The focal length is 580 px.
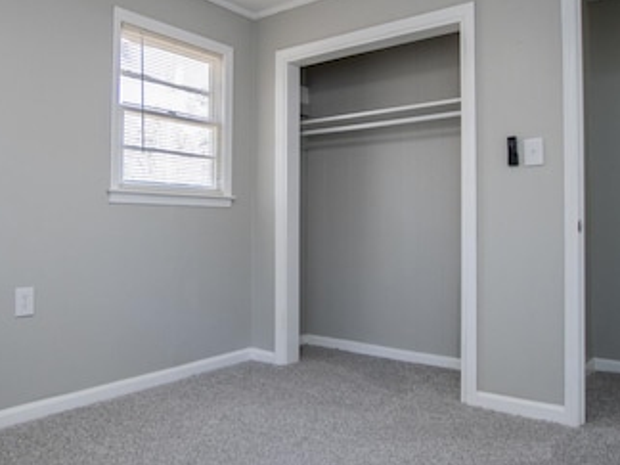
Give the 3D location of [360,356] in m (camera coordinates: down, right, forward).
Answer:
(0.87, 0.34, 4.16)

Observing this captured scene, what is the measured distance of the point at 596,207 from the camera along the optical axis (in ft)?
13.1

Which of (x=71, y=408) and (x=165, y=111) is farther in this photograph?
(x=165, y=111)

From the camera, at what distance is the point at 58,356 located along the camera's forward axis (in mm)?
2796

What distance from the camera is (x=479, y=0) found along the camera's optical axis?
3.07m

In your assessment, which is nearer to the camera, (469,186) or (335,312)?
(469,186)

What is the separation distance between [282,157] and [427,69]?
45.4 inches

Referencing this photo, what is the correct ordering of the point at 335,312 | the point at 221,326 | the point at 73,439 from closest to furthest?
the point at 73,439
the point at 221,326
the point at 335,312

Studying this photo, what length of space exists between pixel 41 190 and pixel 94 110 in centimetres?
53

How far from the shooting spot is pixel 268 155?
3.93 meters

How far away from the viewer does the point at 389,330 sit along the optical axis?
164 inches

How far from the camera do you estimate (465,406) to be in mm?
3043

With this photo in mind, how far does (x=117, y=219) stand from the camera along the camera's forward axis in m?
3.08

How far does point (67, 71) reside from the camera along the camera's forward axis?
2.82 meters

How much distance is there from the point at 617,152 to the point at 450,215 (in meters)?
1.13

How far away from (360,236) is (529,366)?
1.65 m

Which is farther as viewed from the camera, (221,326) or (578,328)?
(221,326)

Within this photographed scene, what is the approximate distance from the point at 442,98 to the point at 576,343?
1.83m

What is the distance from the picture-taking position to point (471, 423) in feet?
9.10

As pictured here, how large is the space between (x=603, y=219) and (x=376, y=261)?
1.49 m

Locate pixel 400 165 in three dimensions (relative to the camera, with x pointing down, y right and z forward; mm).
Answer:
(-470, 617, 4098)

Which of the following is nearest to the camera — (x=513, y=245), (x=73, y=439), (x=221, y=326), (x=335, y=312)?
(x=73, y=439)

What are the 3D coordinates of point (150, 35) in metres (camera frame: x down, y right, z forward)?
(-1.15, -0.94, 3.30)
